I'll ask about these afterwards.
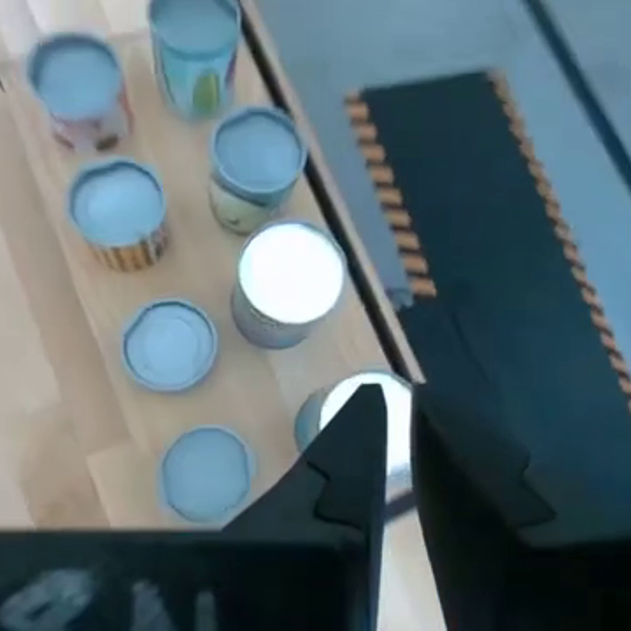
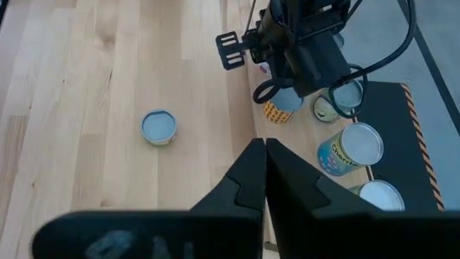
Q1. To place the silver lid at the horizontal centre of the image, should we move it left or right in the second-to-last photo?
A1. right

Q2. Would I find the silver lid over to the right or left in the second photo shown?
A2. right

